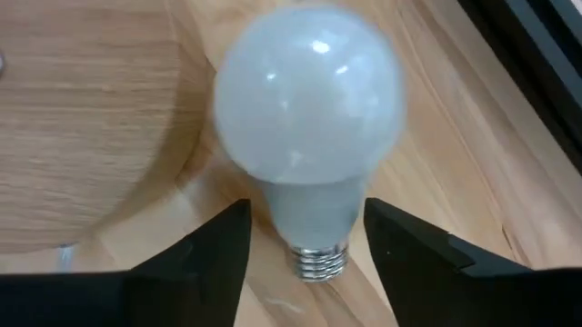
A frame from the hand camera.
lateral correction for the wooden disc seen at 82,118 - left
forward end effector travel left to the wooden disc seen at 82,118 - 1 cm
